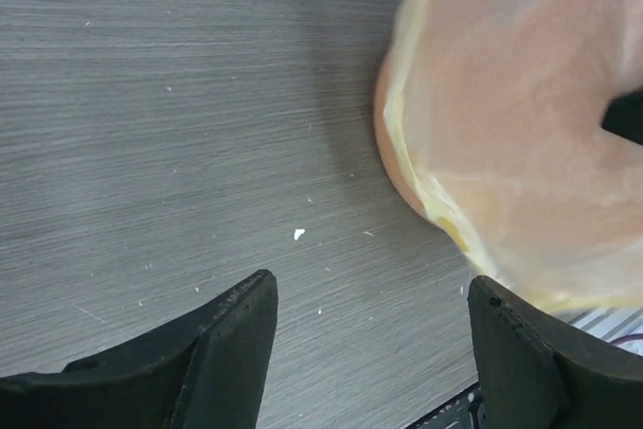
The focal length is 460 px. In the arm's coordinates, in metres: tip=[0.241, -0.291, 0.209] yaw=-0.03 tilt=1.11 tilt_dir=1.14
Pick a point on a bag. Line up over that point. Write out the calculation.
Bag: at (545, 152)
Going straight down, the gripper lands at: (195, 277)
Gap right in the picture: about 0.109 m
Gap up in the picture: about 0.062 m
Picture right, in the arm's axes = (cos(yaw), sin(yaw)) = (cos(-0.03), sin(-0.03)) = (1.000, -0.030)
Picture up, in the arm's axes = (-sin(yaw), cos(yaw)) = (0.030, 1.000)
Move = gap right * picture right + gap up * picture up = 0.109 * (1.000, -0.030) + 0.062 * (0.030, 1.000) = (0.111, 0.059) m
New position = tip + move = (0.241, -0.291) + (0.111, 0.059) = (0.352, -0.232) m
Length of the move = sqrt(0.111^2 + 0.059^2) = 0.126 m
Lined up already (within 0.02 m)? 0.126 >= 0.02, so no
